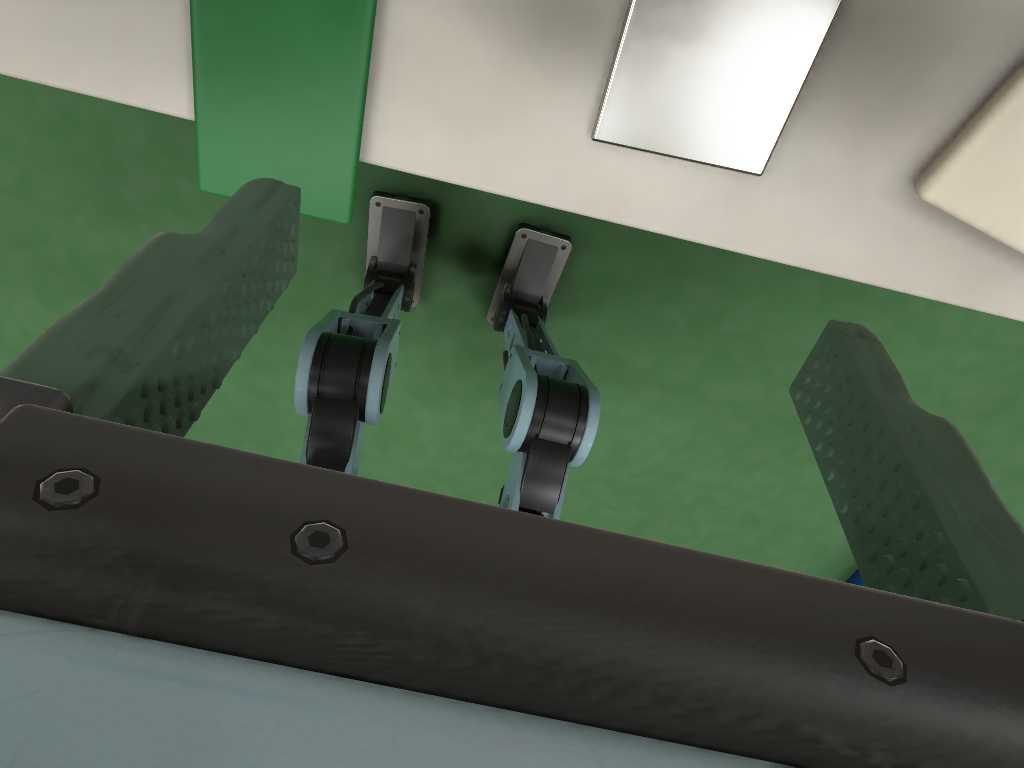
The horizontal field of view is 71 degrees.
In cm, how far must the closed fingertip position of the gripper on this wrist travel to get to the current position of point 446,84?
9.6

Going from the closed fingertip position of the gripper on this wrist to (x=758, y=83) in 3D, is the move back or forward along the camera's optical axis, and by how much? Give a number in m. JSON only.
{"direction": "forward", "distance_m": 0.054}

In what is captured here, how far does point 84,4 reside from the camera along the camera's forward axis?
0.652ft

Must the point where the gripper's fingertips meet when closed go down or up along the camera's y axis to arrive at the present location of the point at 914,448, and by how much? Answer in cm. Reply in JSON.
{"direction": "down", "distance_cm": 3.0}

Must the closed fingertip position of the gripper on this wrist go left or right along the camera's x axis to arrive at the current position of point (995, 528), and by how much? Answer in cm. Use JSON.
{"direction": "right", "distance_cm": 6.0}

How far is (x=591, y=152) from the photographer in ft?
0.731

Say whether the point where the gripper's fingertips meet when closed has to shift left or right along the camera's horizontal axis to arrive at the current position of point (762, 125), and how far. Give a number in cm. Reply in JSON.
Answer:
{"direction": "right", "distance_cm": 6.4}

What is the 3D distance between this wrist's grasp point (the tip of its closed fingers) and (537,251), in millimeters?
993

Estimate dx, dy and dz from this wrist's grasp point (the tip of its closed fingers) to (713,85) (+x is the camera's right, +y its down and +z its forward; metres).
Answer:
(0.048, -0.067, 0.054)

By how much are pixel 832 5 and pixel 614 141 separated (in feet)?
0.218

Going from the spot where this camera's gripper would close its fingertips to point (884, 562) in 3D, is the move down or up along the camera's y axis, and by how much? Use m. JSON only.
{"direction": "down", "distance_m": 0.047}

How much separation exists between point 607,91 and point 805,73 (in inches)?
2.20

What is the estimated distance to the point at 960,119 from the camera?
0.213m

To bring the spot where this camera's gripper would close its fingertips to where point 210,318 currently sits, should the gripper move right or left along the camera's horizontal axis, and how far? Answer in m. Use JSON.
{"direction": "left", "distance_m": 0.056}

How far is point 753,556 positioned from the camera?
1681 mm

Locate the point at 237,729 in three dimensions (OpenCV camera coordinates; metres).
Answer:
(-0.018, 0.022, 0.046)

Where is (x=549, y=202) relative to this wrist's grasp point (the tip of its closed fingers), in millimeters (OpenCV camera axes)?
(2, -41, 83)

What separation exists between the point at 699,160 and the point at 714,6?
43mm

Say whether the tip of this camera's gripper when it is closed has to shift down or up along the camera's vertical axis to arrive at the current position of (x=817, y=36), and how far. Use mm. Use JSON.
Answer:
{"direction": "up", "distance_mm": 77}

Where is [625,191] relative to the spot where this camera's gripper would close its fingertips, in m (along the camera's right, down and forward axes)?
(0.026, -0.043, 0.080)
